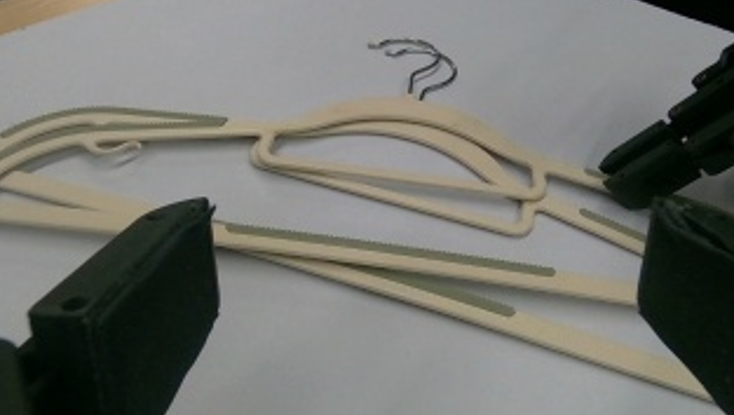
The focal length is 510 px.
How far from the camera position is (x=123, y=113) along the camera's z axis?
296 mm

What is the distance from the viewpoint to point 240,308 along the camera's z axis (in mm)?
219

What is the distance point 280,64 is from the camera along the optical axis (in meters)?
0.342

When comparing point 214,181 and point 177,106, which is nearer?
point 214,181

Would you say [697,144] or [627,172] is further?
[627,172]

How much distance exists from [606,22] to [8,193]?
429 mm

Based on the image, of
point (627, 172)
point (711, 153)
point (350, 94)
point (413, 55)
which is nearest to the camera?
point (711, 153)

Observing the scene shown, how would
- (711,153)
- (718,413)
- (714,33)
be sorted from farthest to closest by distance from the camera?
(714,33), (711,153), (718,413)

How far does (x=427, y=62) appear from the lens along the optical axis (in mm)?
354

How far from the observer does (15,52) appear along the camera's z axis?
1.097 ft

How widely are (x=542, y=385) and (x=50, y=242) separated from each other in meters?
0.226

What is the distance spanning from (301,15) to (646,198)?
0.273 metres

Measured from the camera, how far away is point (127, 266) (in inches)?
2.86

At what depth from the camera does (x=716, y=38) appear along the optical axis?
39.7 centimetres

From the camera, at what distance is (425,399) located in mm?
197

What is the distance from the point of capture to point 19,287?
0.220 m

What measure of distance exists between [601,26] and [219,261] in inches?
13.74

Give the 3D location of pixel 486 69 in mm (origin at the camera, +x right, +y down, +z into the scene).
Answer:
(84, -97, 352)

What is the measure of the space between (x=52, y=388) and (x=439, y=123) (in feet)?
0.876

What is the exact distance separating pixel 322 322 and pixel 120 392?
0.152 metres

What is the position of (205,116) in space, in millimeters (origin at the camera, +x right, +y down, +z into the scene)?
(-95, -54, 299)

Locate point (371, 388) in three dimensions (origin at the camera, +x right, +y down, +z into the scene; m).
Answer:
(0.002, 0.070, 0.199)

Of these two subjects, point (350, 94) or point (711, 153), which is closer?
point (711, 153)
